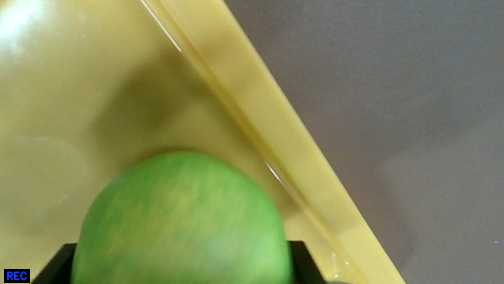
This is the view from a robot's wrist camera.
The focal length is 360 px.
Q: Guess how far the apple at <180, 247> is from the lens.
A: I'd estimate 4.2 in.
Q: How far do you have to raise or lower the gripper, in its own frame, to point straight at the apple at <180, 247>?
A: I'd say 1.1 in up.
